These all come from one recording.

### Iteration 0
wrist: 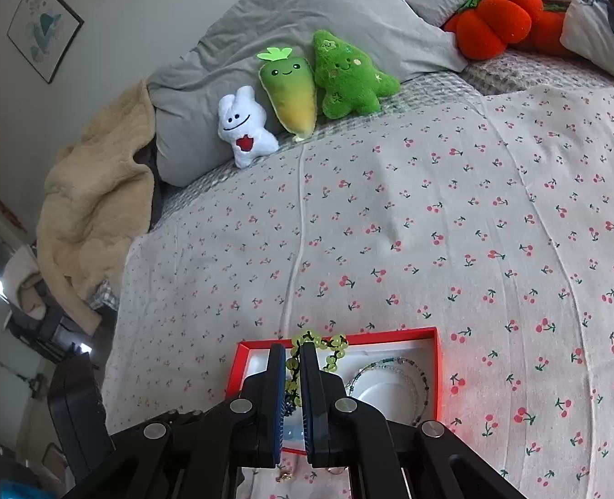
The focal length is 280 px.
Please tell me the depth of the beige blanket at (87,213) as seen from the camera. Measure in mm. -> 776 millimeters
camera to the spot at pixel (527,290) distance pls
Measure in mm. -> 187 millimeters
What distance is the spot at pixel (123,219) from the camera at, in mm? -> 766 millimeters
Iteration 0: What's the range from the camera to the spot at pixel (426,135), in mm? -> 333 millimeters

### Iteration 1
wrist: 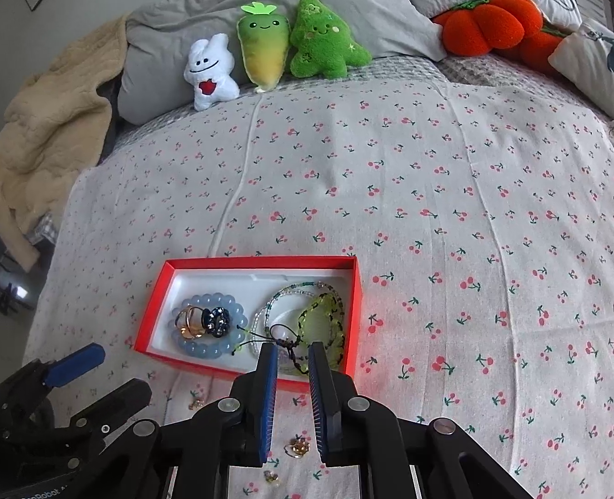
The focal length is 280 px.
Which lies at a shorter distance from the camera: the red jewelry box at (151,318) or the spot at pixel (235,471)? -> the spot at pixel (235,471)
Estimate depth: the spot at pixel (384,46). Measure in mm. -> 511 millimeters
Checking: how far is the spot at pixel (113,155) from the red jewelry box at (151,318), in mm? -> 527 millimeters
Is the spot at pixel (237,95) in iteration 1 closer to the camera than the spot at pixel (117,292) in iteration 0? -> yes
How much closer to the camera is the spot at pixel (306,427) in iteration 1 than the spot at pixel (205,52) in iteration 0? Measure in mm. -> 471 millimeters
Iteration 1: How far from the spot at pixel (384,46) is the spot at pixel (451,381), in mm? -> 670 millimeters
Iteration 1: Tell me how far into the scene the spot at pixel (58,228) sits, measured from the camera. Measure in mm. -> 582 millimeters
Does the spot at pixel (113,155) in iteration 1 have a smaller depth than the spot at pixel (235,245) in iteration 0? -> no
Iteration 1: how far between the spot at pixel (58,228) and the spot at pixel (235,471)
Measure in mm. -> 833 millimeters
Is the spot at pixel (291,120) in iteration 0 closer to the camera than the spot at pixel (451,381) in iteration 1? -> no
